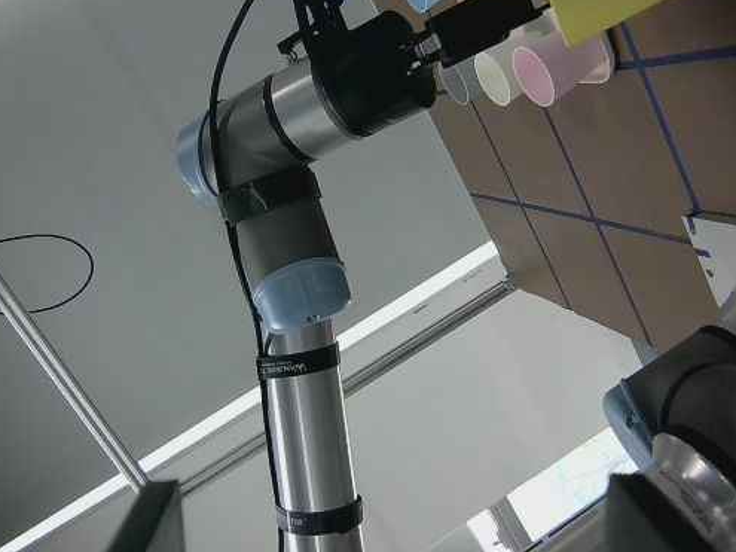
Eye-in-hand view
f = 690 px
[request] The spot at pixel column 469, row 310 and the spot at pixel column 141, row 289: which one is nearer to the camera?
(A) the spot at pixel column 141, row 289
(B) the spot at pixel column 469, row 310
[reply] (A) the spot at pixel column 141, row 289
[request] What is the depth value of the spot at pixel column 298, row 493?
(A) 0.6 metres
(B) 1.0 metres
[reply] (A) 0.6 metres
[request] closer one? the spot at pixel column 470, row 180 / the spot at pixel column 341, row 34
(A) the spot at pixel column 470, row 180
(B) the spot at pixel column 341, row 34
[reply] (B) the spot at pixel column 341, row 34
[request] Tell me the distance between the camera and the spot at pixel column 503, row 363.
(A) 4.4 metres
(B) 8.9 metres
(C) 1.1 metres
(D) 2.2 metres
[reply] (D) 2.2 metres
[request] what depth is the spot at pixel column 512, row 210 at
(A) 0.9 metres
(B) 2.0 metres
(C) 1.4 metres
(D) 0.6 metres
[reply] (C) 1.4 metres
